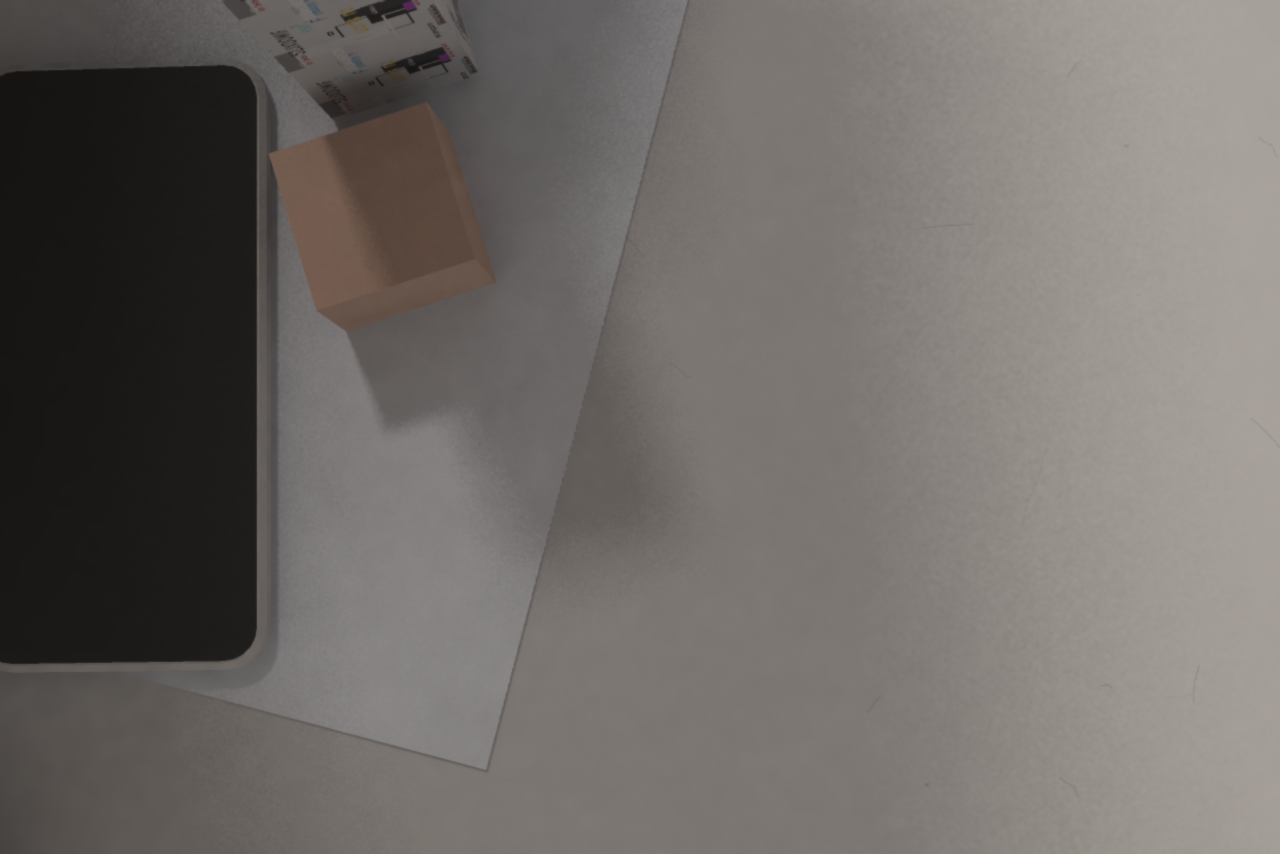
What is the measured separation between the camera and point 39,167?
2.403 feet

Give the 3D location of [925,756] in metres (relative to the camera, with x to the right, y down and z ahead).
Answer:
(0.067, 0.077, 0.711)

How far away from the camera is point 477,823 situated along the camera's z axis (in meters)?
0.718

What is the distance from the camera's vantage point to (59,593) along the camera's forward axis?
28.43 inches

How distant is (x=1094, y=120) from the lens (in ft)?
2.369

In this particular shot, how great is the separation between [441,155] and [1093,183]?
6.12 inches

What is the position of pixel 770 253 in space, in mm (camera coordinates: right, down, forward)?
(31, -41, 725)

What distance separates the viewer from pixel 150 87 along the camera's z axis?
732 mm

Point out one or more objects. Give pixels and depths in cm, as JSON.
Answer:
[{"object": "block", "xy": [382, 217], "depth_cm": 69.4}]

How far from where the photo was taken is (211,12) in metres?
0.741

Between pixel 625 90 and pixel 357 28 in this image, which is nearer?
pixel 357 28

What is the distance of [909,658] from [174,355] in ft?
0.620

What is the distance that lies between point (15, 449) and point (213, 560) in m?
0.055

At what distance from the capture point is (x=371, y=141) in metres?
0.696

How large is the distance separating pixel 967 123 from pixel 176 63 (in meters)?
0.191

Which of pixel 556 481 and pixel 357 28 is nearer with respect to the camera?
pixel 357 28

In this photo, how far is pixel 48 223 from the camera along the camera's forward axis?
2.398 feet
